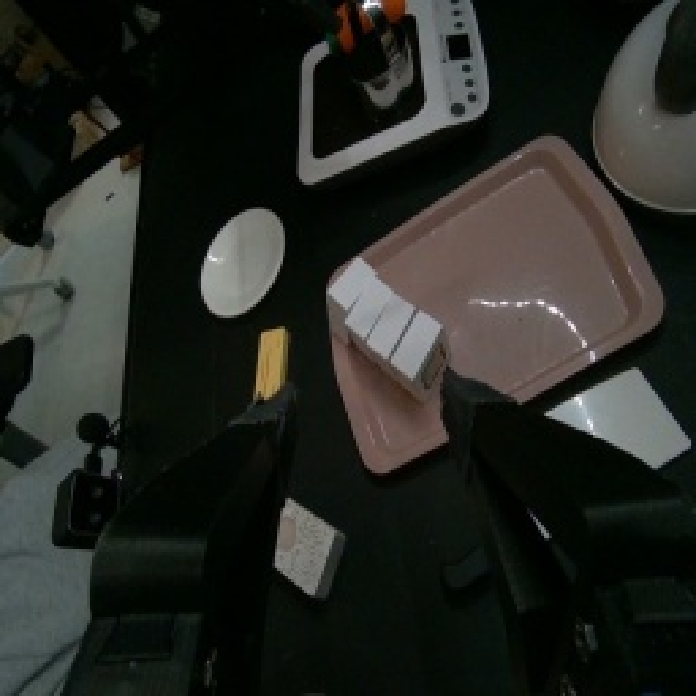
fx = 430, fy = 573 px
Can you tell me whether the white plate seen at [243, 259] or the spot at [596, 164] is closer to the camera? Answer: the spot at [596, 164]
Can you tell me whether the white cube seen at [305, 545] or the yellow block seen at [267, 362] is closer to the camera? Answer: the white cube
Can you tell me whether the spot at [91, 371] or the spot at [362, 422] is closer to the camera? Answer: the spot at [362, 422]
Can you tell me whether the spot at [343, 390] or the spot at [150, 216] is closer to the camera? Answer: the spot at [343, 390]
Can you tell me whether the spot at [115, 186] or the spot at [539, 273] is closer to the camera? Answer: the spot at [539, 273]
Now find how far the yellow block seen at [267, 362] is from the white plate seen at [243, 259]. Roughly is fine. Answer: around 114 millimetres
